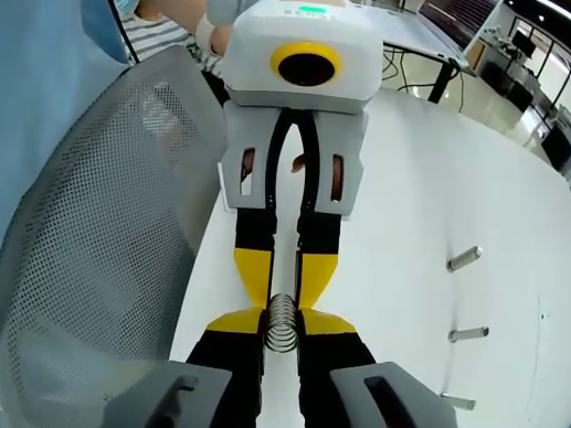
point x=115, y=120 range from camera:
16.9cm
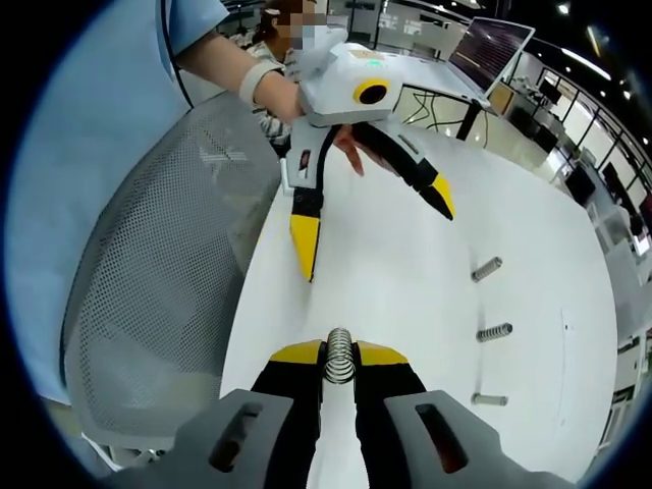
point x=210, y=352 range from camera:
22.1cm
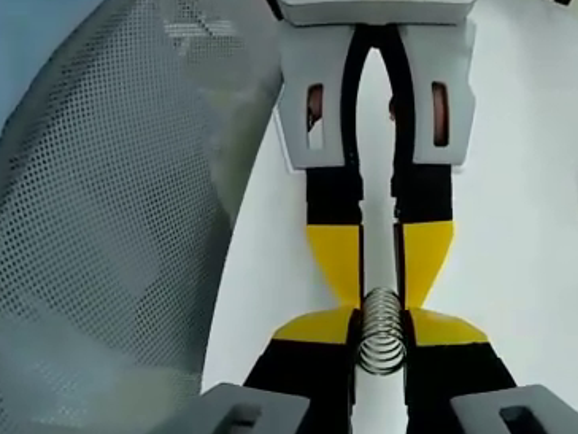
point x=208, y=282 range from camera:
29.2cm
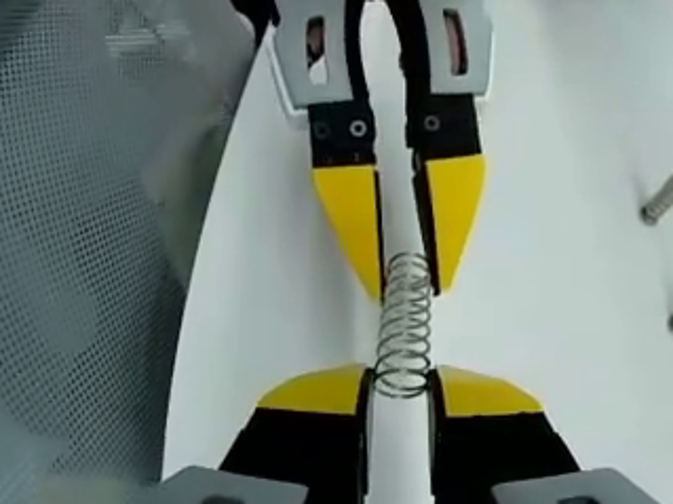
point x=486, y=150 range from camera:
29.7cm
